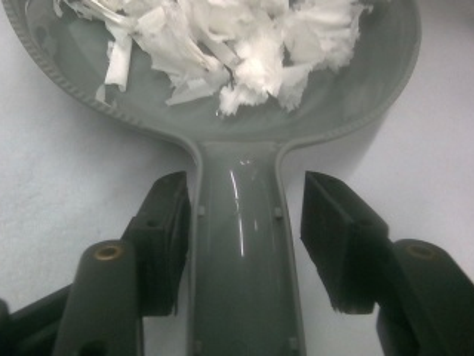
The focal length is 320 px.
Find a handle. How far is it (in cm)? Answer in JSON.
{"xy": [246, 318], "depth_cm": 7.7}
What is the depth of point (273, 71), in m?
0.128
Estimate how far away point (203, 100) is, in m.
0.129
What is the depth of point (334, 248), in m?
0.079
